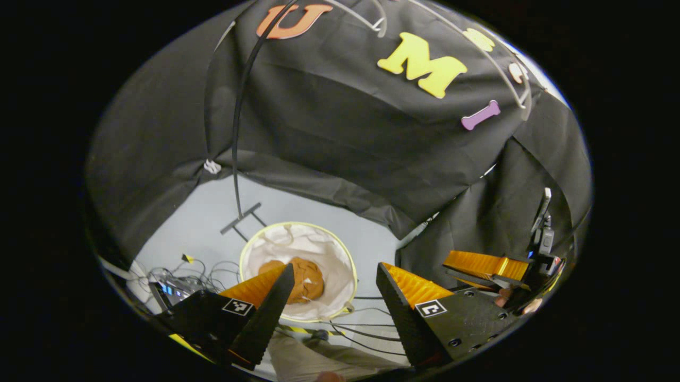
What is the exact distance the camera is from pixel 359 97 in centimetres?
56.4

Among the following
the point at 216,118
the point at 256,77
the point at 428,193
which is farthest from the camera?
the point at 428,193

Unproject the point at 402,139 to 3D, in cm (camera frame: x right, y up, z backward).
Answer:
(29.7, 28.3, -70.5)

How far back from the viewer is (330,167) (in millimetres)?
911

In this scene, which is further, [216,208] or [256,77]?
[216,208]

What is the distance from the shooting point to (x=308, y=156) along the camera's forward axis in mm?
851

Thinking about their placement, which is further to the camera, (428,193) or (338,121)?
(428,193)

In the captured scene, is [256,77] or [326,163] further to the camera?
[326,163]

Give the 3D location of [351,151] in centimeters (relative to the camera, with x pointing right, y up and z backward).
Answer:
(6.4, 23.5, -79.9)

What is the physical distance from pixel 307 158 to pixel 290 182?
21.6cm

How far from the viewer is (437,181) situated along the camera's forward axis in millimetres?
831

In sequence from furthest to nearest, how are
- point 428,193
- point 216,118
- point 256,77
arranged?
point 428,193 → point 216,118 → point 256,77

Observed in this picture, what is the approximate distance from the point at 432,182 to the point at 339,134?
1.934 feet

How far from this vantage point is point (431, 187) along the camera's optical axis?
2.877 feet

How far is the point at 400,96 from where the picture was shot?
0.53m

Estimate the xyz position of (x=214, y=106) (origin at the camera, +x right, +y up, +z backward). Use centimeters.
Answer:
(-64.2, 51.7, -58.7)

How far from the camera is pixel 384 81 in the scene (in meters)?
0.49

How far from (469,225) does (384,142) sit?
784 mm

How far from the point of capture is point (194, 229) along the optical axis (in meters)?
0.58

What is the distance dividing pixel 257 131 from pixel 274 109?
17.2 cm

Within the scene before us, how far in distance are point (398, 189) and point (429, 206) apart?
9.66 inches

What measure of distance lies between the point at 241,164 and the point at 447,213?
1.30m

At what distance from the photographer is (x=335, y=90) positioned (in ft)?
1.80
